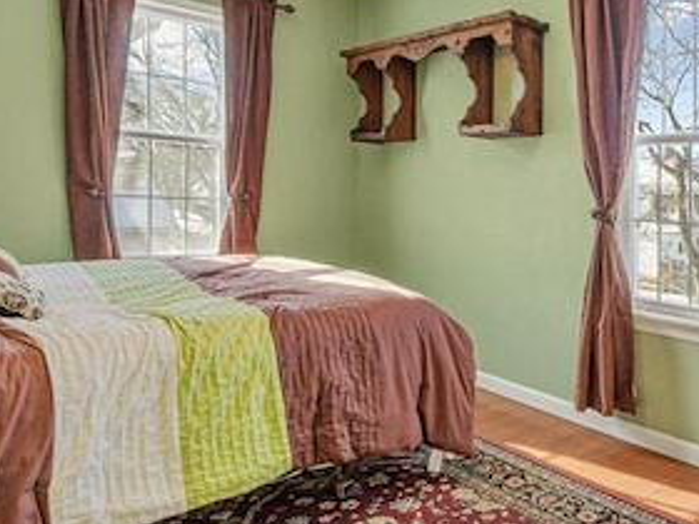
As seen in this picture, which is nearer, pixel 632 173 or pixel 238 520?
pixel 238 520

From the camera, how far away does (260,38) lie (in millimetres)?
4141

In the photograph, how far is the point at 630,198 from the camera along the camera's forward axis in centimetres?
297

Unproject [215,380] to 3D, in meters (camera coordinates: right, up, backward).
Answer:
(-0.37, -0.36, -2.20)

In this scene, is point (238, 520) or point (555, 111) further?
point (555, 111)

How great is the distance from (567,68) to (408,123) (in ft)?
4.23

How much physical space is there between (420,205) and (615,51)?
68.2 inches

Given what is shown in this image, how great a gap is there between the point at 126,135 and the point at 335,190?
131 cm

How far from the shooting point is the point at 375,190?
4.62 meters

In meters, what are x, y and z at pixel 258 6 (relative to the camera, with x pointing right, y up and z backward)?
(-0.49, 1.54, -4.12)

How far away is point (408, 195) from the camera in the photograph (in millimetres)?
4345

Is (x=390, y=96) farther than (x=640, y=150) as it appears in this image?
Yes

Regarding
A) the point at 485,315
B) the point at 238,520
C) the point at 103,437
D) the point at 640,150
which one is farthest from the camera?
the point at 485,315

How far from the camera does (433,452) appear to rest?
106 inches

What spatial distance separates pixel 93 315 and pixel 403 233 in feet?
7.85

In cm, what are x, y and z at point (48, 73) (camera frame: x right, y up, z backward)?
(-141, 94, -367)

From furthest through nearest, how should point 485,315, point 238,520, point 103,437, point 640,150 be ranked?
point 485,315, point 640,150, point 238,520, point 103,437

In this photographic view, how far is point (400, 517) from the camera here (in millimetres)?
2369

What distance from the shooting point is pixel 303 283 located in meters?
2.87

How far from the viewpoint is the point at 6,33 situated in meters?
3.57

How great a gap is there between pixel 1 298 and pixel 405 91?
8.66ft

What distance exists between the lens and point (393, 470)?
2748 mm

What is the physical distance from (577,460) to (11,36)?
131 inches
